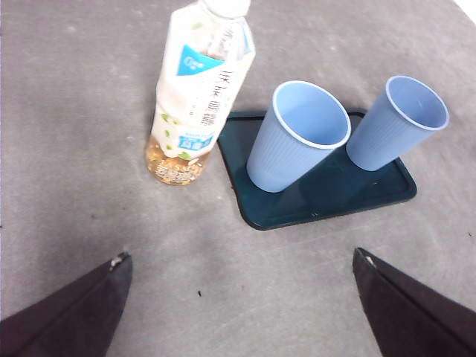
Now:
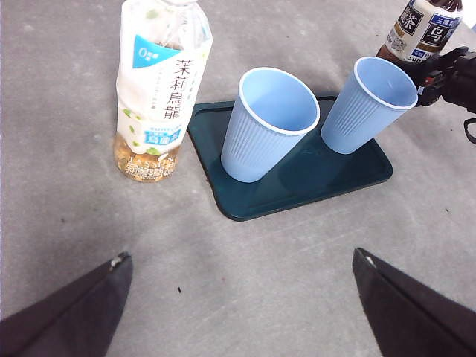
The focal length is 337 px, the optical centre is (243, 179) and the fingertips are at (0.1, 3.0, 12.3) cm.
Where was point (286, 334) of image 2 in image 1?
[303, 347]
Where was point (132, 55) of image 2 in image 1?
[177, 63]
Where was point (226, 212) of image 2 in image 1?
[249, 220]
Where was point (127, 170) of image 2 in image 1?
[157, 172]
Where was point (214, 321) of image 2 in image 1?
[232, 328]
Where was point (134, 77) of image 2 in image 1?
[176, 84]
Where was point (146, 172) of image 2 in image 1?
[175, 175]
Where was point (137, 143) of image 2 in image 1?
[171, 147]
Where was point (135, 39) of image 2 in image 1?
[183, 48]
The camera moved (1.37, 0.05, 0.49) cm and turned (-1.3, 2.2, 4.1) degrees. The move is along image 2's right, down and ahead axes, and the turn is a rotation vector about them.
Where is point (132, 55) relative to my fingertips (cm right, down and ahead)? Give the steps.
Same point in image 1: (177, 63)
Lens distortion: small
Without the rotation = (177, 63) rotated by (1.3, -2.2, -4.1) degrees = (154, 59)
Parallax in x = 154 - 132 = 22 px
Pixels from centre = 154 - 243 = -89 px
Depth = (focal length * move right - pixels from centre * move ahead) / parallax = (337 * 1.37 - (-89) * 0.49) / 22 = (461.69 - (-43.61)) / 22 = 505.3 / 22 = 23.0 cm
Right of the camera = (x - centre x) * depth / focal length = (132 - 243) * 23.0 / 337 = -7.6 cm
Down from the camera = (y - centre y) * depth / focal length = (55 - 179) * 23.0 / 337 = -8.5 cm
Offset = (right, down, depth) - fingertips = (-7.6, -8.5, 23.0) - (0.1, 3.0, 12.3) = (-7.7, -11.5, 10.7) cm
Would the fingertips close on that exact spot? no
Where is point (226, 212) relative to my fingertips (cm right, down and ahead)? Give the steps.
Same point in image 1: (249, 220)
Lens distortion: small
Without the rotation = (249, 220) rotated by (1.3, -2.2, -4.1) degrees = (239, 212)
Parallax in x = 239 - 226 = 13 px
Pixels from centre = 239 - 243 = -4 px
Depth = (focal length * move right - pixels from centre * move ahead) / parallax = (337 * 1.37 - (-4) * 0.49) / 13 = (461.69 - (-1.96)) / 13 = 463.65 / 13 = 35.7 cm
Right of the camera = (x - centre x) * depth / focal length = (226 - 243) * 35.7 / 337 = -1.8 cm
Down from the camera = (y - centre y) * depth / focal length = (212 - 179) * 35.7 / 337 = 3.5 cm
Offset = (right, down, depth) - fingertips = (-1.8, 3.5, 35.7) - (0.1, 3.0, 12.3) = (-1.9, 0.5, 23.4) cm
Would the fingertips close on that exact spot? no
